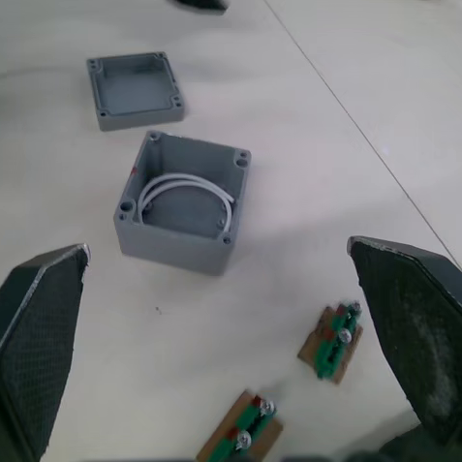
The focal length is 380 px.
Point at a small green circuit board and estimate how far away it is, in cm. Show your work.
Pixel: (335, 336)
Opposite edges: (318, 376), (352, 303)
Size in pixels = √((352 - 318)² + (376 - 303)²) = 81 px
Real size ≈ 4.8 cm
Depth = focal length · real size / size in pixels = 380 · 4.8 / 81 = 22.5 cm
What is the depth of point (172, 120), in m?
0.31
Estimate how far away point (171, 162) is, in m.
0.27
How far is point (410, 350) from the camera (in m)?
0.08
